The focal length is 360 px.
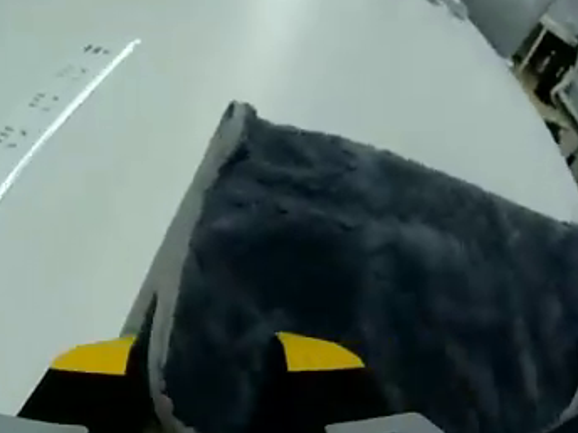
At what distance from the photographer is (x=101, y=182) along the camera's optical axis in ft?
0.612

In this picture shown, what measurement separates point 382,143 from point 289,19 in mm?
222

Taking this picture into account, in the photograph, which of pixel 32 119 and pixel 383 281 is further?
pixel 32 119

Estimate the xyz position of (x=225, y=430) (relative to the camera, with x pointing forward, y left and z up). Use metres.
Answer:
(0.103, 0.016, -0.072)

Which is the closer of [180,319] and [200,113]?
[180,319]

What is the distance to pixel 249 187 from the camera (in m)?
0.176

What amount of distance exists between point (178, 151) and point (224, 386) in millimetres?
154

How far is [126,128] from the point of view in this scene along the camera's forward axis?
21.6 centimetres

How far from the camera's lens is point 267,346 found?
0.127m

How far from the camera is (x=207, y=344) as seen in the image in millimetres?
115

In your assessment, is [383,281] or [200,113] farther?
[200,113]

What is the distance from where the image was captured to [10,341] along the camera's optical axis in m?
0.121

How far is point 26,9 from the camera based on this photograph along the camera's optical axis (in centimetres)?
28.7

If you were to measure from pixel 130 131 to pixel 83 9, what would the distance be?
23.8 centimetres

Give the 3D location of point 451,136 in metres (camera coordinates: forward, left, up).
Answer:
(0.323, -0.165, 0.072)

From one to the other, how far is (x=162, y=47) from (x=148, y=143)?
0.131m

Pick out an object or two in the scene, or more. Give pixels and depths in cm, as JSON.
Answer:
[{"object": "folded grey towel", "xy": [395, 267], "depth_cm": 16.9}]

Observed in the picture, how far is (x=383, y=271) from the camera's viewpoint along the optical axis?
6.53 inches
